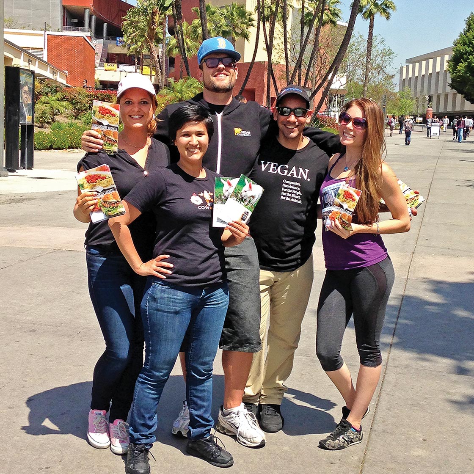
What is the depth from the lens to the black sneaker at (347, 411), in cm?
379.1
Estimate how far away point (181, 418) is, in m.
3.700
